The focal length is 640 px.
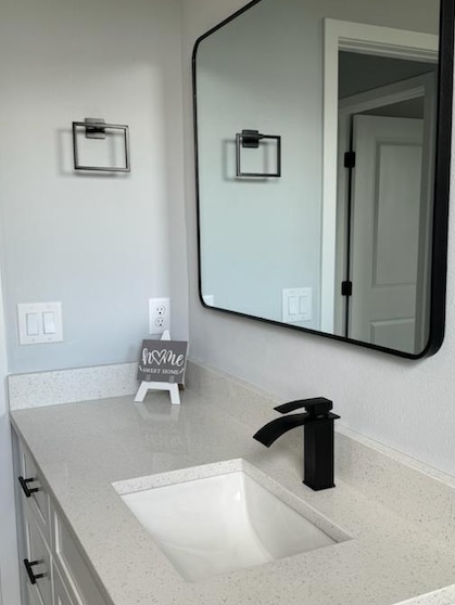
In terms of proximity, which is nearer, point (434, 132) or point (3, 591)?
point (434, 132)

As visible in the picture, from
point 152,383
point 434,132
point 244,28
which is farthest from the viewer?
point 152,383

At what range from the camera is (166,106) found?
2049mm

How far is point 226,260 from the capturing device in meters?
1.84

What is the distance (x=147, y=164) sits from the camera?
204 centimetres

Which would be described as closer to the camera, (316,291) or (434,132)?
(434,132)

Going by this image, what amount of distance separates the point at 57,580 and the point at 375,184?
1.09 metres

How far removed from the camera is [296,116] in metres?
1.49

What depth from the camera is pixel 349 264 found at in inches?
51.2

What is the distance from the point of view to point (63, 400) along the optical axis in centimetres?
195

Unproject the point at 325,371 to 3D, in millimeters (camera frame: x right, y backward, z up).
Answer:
(212, -1381, -150)

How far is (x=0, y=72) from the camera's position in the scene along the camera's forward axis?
6.02ft

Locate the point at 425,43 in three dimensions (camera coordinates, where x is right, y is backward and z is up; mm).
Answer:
(321, -1046, 419)

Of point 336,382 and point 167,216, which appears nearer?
point 336,382

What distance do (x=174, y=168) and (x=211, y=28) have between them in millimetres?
434

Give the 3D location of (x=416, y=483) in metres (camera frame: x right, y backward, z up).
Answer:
(0.33, -1.09, -0.31)

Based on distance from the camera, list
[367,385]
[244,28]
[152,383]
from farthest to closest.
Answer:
1. [152,383]
2. [244,28]
3. [367,385]

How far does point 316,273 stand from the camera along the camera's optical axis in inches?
56.4

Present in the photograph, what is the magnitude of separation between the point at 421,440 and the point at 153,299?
3.83 feet

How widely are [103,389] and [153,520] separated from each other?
0.72 m

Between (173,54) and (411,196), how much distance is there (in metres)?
1.21

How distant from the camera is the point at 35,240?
191cm

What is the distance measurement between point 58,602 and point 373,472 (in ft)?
2.56
